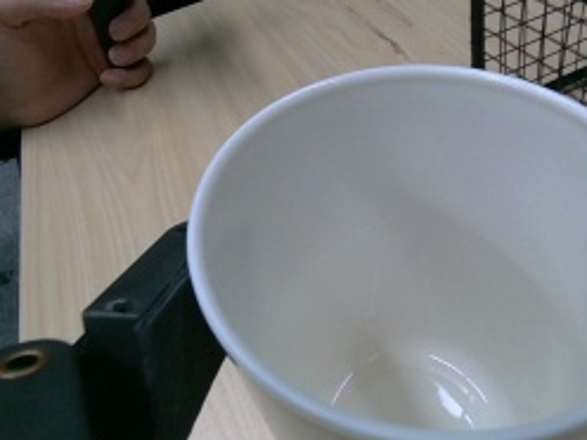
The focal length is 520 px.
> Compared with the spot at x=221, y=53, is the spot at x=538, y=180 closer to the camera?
Yes.
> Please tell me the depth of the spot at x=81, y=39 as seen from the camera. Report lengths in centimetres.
38.5
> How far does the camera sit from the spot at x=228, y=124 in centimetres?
34.2
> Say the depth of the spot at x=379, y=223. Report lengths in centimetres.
10.8
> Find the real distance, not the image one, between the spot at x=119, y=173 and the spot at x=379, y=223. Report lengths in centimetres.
25.9
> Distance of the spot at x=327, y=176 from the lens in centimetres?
9.7
